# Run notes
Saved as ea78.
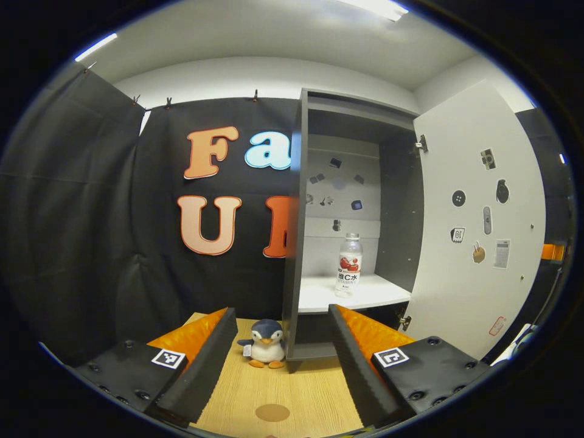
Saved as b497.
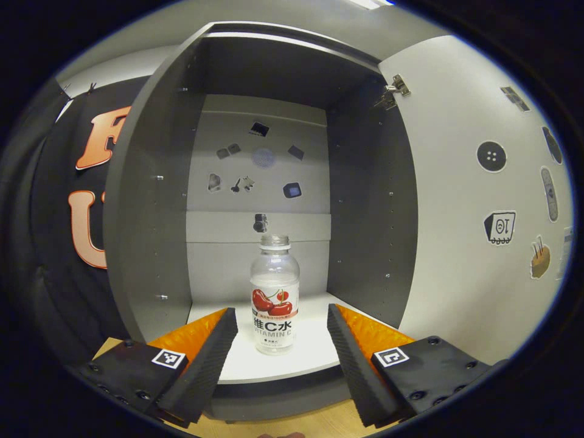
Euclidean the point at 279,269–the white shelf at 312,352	17.3 centimeters.
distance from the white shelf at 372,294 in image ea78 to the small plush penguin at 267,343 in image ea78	41.4 centimeters.
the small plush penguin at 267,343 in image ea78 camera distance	55.8 centimeters.
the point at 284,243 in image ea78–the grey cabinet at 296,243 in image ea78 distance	56.1 centimeters.
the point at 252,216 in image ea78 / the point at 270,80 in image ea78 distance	110.3 centimeters.
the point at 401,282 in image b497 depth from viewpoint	28.9 centimeters.
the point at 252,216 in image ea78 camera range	101.5 centimeters.
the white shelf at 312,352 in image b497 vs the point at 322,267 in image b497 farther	The point at 322,267 in image b497.
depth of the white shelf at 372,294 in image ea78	54.9 centimeters.
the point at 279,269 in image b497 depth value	23.7 centimeters.
